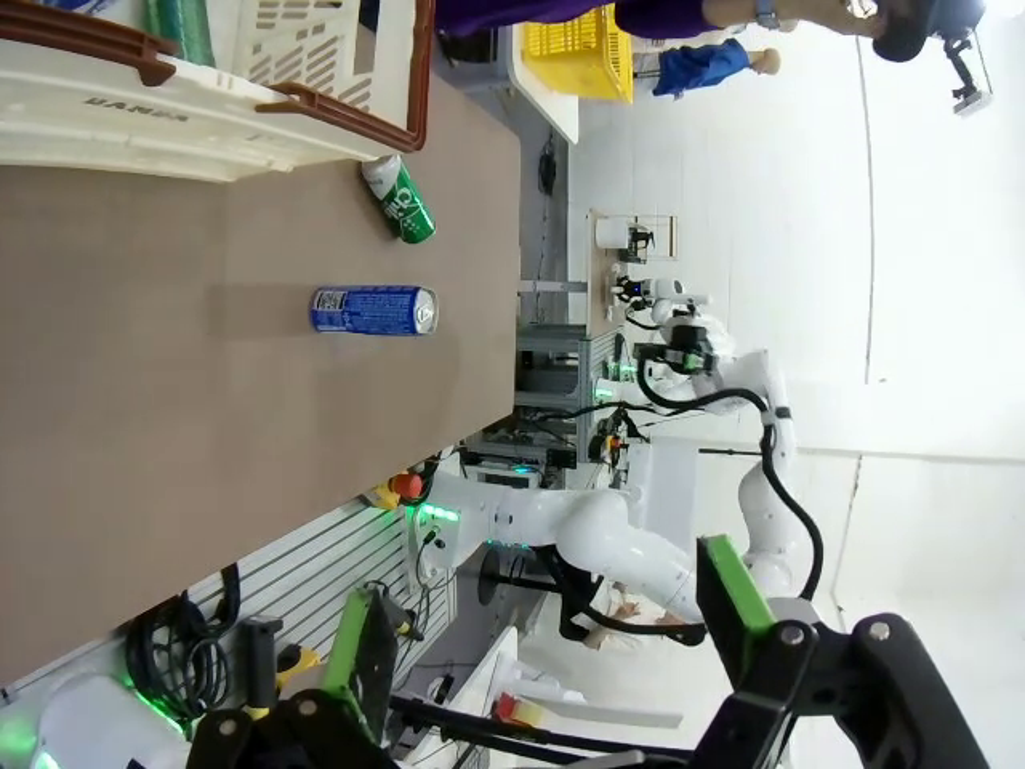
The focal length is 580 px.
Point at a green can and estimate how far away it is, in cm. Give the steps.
Pixel: (399, 197)
Endpoints: (380, 207), (418, 189)
Span in pixels = sqrt((418 - 380)^2 + (207 - 189)^2) = 42 px
Actual span: about 5.2 cm
Distance = focal length * actual span / span in pixels = 580 * 5.2 / 42 = 71.8 cm
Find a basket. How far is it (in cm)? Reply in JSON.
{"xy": [242, 96], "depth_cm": 23.6}
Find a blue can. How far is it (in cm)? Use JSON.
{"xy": [375, 308], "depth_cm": 56.9}
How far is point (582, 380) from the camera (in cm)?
267.0
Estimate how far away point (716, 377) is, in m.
1.067
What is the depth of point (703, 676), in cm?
319.9
